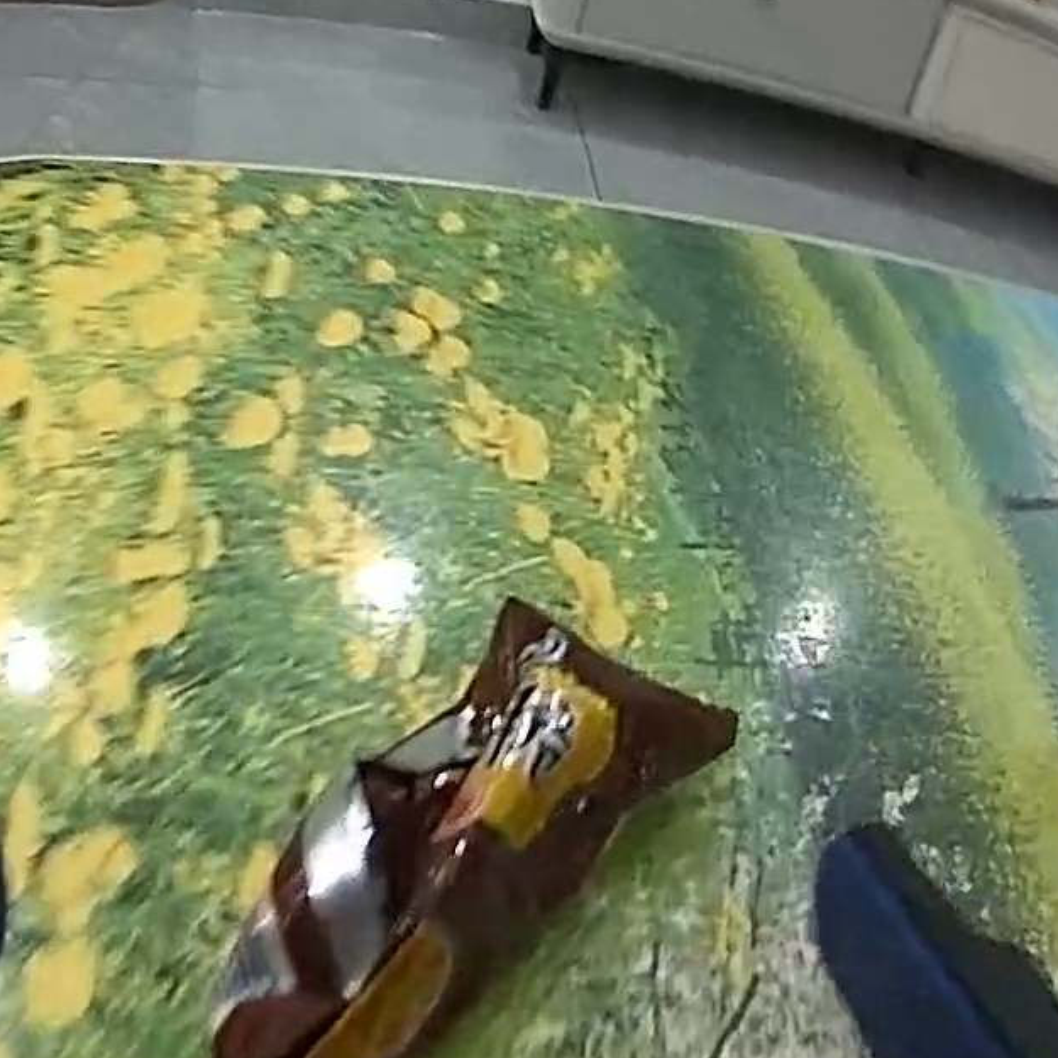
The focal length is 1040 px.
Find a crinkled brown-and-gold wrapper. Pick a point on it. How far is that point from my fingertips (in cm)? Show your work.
Where the fingertips would meet: at (411, 807), depth ≈ 13.1 cm
Crinkled brown-and-gold wrapper: at (442, 850), depth ≈ 13.4 cm
Ahead = object depth − fingertip depth = 13.4 − 13.1 = 0.3 cm
Right of the fingertips ≈ 0.4 cm
Down from the fingertips ≈ 0.7 cm
Straight-line distance = √(ahead² + right² + down²) = √(0.3² + 0.4² + 0.7²) = 0.9 cm
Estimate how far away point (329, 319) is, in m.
0.269
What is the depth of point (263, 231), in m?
0.296
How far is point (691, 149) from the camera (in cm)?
157.2
